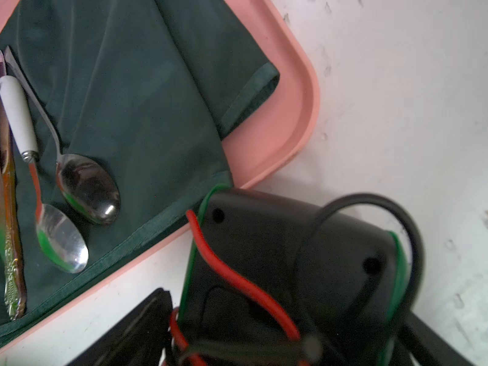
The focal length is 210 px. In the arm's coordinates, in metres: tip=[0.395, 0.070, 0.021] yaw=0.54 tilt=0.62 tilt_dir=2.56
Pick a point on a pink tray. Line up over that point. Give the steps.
Pink tray: at (290, 127)
Spot straight below the gripper: (277, 285)
Error right in the image: about 0.008 m
Error up in the image: about 0.079 m
Image right, in the arm's axes = (cos(yaw), sin(yaw)) = (cos(0.54), sin(0.54)) = (0.858, 0.514)
Image up, in the arm's axes = (-sin(yaw), cos(yaw)) = (-0.514, 0.858)
Move = error right * image right + error up * image up = 0.008 * (0.858, 0.514) + 0.079 * (-0.514, 0.858) = (-0.034, 0.072) m
Target = tip + move = (0.395, 0.070) + (-0.034, 0.072) = (0.361, 0.142) m
Length of the move = sqrt((-0.034)^2 + 0.072^2) = 0.080 m
Lined up to begin with (within 0.02 m)? 0.080 >= 0.02, so no
